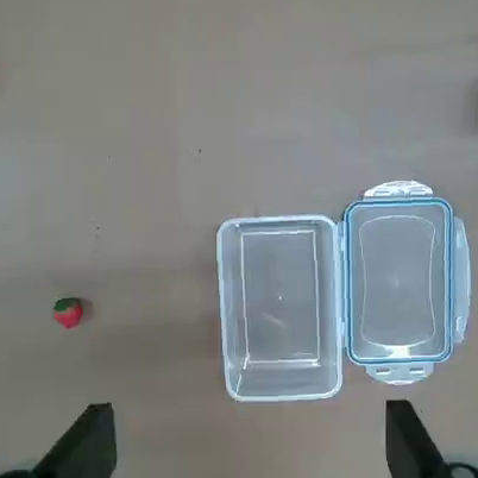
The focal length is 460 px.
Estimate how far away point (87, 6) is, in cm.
53.0
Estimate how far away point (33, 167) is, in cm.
54.8
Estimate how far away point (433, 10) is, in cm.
53.0
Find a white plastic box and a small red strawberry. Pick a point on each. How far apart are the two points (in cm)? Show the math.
White plastic box: pixel (375, 283), depth ≈ 56.0 cm
Small red strawberry: pixel (68, 309), depth ≈ 54.3 cm
Gap across the image ≈ 36.8 cm
Depth gap = 56.0 − 54.3 = 1.7 cm
Distance = √(gap across the image² + depth gap²) = √(36.8² + 1.7²) = 36.8 cm
